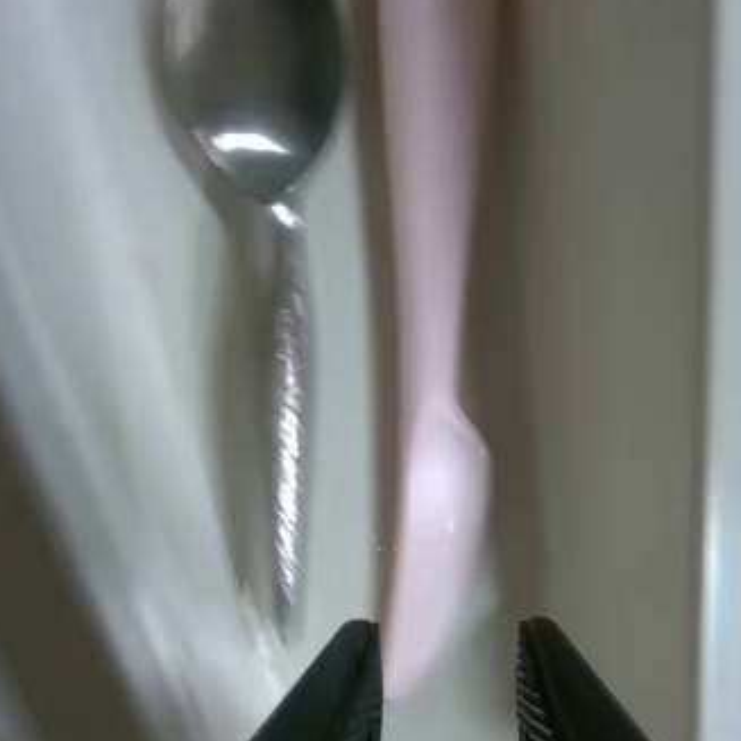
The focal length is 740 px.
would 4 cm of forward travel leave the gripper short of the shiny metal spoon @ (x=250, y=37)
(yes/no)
Yes.
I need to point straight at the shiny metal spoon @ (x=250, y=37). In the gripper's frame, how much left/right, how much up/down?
Left: 0.033 m; up: 0.073 m.
